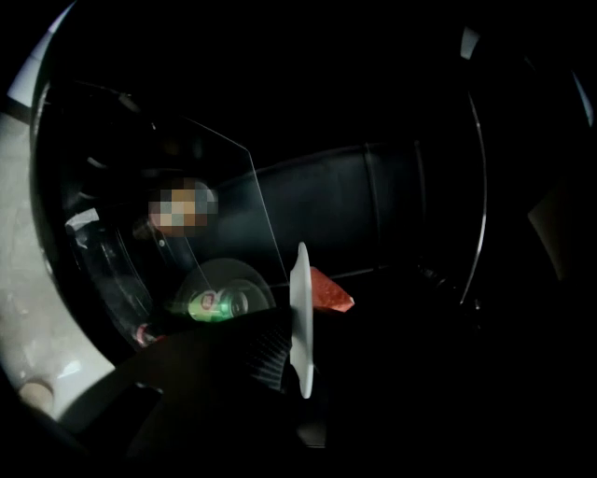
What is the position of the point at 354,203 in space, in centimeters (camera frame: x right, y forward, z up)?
(11.3, 26.9, 7.2)

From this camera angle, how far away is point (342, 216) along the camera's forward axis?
28.0 centimetres

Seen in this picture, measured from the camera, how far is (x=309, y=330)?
0.09 m

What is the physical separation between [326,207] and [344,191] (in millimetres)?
49

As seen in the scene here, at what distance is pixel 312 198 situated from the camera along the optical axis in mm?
272

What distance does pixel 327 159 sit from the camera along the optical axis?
245 mm

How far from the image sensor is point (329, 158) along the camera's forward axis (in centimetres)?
24.4

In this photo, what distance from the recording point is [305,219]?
288mm

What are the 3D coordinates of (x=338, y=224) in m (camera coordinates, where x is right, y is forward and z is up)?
(0.081, 0.286, 0.029)

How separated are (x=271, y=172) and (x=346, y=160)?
0.15 meters

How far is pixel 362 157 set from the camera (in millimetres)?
238

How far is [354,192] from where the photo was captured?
26.3cm

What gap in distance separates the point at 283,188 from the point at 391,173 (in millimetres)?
224

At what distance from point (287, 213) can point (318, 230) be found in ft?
0.24

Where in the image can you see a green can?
[216,303]
